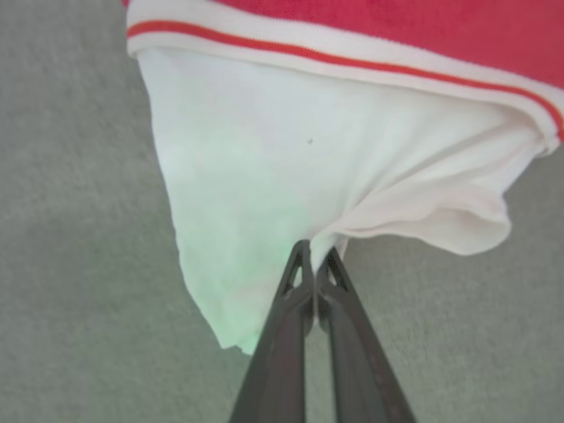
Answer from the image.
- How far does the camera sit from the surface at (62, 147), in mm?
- Roughly 133 millimeters
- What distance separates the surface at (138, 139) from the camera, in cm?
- Roughly 12.8 centimeters
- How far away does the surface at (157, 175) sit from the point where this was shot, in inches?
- Roughly 5.0 inches
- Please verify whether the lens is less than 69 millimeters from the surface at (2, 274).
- No
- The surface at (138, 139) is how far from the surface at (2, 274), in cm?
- Roughly 9.2 centimeters
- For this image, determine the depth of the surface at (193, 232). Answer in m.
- Roughly 0.128 meters
